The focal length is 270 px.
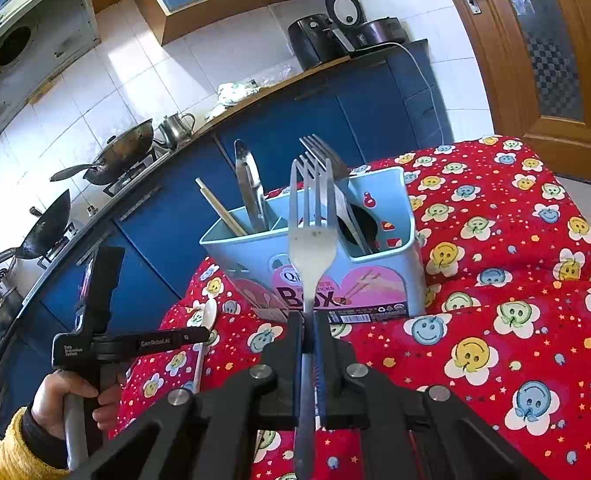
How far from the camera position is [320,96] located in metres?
0.858

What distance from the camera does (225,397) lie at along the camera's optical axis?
0.064m

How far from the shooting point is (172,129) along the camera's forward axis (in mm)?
993

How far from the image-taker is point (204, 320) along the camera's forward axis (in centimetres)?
34.1

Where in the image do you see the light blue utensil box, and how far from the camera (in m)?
(387, 271), 0.185 m

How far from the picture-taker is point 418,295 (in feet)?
0.656

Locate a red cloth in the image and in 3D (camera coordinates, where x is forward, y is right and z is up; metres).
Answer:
(523, 297), at (0.157, 0.186, -0.045)

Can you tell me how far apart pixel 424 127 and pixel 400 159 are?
0.999 m

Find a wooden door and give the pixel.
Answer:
(545,56)

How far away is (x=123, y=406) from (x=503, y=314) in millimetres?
451

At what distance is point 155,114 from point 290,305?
1.186m

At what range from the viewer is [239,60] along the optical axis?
1127mm

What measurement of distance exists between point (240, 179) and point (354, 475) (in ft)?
0.881

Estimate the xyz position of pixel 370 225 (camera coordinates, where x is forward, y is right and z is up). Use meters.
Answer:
(0.229, 0.066, 0.013)

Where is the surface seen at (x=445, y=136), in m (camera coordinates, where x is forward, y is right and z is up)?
(1.303, 0.864, 0.614)

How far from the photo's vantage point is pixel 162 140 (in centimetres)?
104.5

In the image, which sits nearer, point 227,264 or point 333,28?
point 227,264

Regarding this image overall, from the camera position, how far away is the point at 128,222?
2.148ft

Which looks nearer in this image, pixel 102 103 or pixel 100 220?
pixel 100 220

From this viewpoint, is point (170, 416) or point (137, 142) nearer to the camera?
point (170, 416)

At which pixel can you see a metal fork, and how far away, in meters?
[312,226], 0.137 meters
